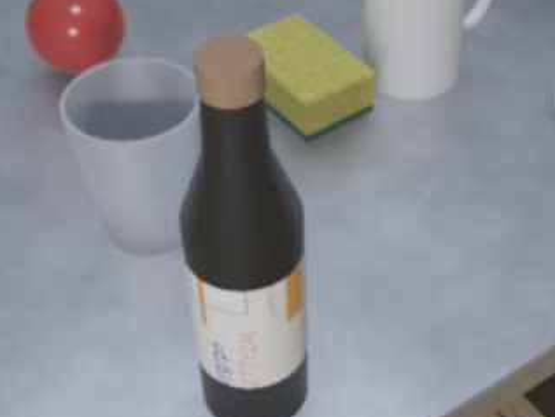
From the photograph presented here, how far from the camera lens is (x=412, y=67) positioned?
770mm

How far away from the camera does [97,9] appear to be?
30.85 inches

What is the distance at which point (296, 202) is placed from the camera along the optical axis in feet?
1.647

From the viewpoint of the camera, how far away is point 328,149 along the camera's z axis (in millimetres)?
752

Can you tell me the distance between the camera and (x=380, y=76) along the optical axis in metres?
0.788

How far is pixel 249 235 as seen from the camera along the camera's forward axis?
0.485 metres

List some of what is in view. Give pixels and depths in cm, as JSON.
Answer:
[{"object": "cup", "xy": [137, 169], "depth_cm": 61.8}, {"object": "bottle", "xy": [244, 247], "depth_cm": 48.7}, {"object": "sponge", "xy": [312, 77], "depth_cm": 75.3}, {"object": "mug", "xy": [419, 4], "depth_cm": 73.2}]

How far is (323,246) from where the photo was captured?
0.684m

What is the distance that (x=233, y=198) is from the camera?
0.477 meters
